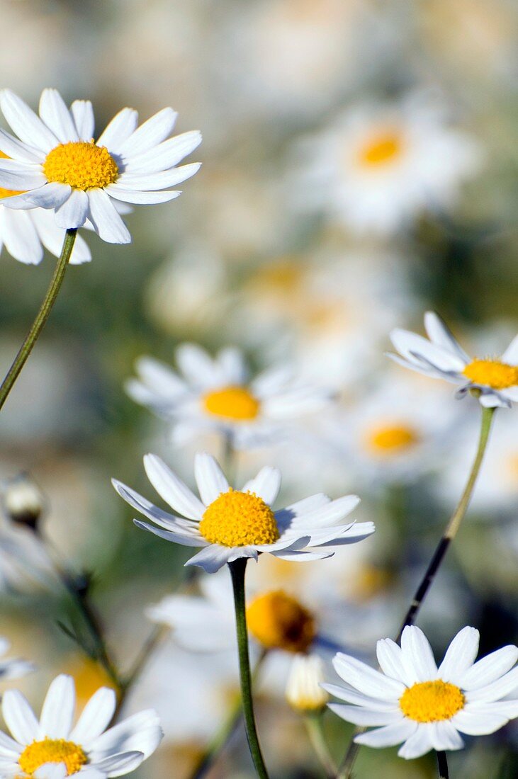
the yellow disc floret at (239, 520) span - 1.0 cm
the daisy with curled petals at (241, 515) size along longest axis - 3.5 cm
